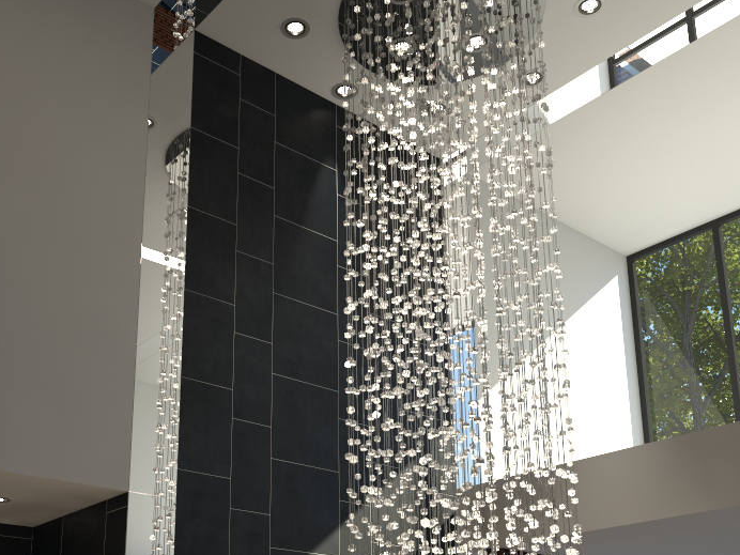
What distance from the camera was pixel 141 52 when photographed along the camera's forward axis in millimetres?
6016

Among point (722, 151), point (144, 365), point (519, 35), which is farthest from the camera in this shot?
point (722, 151)

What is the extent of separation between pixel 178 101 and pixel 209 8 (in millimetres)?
628

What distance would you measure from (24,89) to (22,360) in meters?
1.58

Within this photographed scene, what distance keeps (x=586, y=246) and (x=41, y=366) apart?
5.66 meters

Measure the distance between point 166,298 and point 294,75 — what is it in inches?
84.4

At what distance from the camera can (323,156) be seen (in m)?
6.85

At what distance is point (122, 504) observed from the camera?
15.9ft

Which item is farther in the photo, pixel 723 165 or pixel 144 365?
pixel 723 165

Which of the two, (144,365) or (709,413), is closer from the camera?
(144,365)

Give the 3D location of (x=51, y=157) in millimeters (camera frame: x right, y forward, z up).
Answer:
(-1776, 5280, 655)

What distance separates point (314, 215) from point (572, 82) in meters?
2.07

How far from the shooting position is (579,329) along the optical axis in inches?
331

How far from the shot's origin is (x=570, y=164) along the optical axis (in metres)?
7.95

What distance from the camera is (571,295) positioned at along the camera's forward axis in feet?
27.9

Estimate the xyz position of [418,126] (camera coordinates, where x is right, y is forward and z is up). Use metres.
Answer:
(0.29, 6.02, 0.90)

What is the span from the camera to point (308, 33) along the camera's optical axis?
648 cm

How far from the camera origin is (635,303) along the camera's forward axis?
9.14 meters

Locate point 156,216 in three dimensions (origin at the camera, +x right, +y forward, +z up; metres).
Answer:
(-1.28, 5.63, 0.36)

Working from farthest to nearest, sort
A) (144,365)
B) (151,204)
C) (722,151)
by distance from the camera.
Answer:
1. (722,151)
2. (151,204)
3. (144,365)

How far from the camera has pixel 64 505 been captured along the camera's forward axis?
5109 millimetres

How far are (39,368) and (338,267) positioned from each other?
7.94 ft
